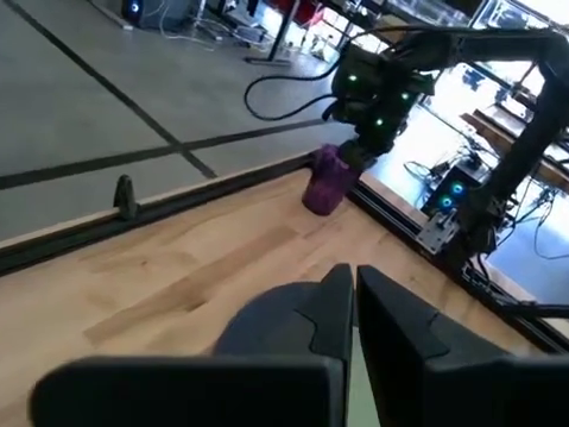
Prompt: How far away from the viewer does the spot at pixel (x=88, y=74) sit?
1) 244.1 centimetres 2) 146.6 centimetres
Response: 1

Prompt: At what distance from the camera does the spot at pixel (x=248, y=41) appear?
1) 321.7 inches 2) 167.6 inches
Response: 2

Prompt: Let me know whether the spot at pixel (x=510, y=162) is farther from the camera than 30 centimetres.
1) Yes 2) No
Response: 1

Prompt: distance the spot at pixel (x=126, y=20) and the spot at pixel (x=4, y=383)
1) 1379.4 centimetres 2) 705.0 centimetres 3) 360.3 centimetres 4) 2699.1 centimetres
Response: 3

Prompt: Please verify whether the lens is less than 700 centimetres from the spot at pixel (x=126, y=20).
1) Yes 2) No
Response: 1

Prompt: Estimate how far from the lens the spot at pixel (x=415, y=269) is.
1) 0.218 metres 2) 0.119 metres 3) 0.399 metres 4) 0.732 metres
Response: 4

